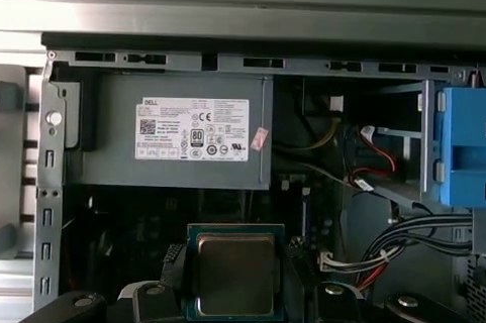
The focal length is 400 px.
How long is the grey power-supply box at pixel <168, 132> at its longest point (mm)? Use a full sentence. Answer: Taking its longest dimension, the grey power-supply box at pixel <168, 132> measures about 118mm.
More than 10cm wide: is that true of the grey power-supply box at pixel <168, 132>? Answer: No
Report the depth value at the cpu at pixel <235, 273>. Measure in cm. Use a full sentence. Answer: Relative to the camera, the cpu at pixel <235, 273> sits at a depth of 15.1cm.
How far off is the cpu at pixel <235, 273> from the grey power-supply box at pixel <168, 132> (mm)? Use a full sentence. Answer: The Euclidean distance from the grey power-supply box at pixel <168, 132> to the cpu at pixel <235, 273> measures 138mm.
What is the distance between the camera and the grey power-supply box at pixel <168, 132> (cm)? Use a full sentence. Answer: The camera sees the grey power-supply box at pixel <168, 132> at a depth of 27.6cm.
